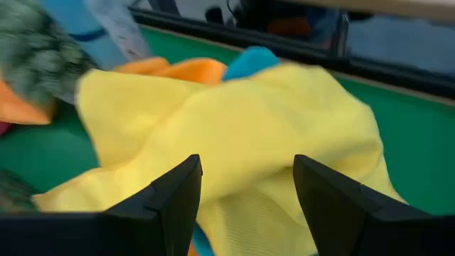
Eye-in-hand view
Operator: If we only count the gripper's forward direction, how far is the yellow cloth at pixel <234, 128> from the fingertips in cm?
Robot: 5.9
Operator: What lateral correction lines the TCP up with the yellow cloth at pixel <234, 128> in cm?
Robot: left: 0.5
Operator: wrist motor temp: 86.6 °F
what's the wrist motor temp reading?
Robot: The wrist motor is at 86.6 °F.
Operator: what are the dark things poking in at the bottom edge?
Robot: Those are the two fingers of the gripper.
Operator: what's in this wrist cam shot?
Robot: A bunched-up yellow cloth lies on a green surface in front of two dark gripper fingers, with some orange and blue material around it and blurry items behind.
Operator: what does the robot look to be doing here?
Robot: Probably picking up or handling cloth
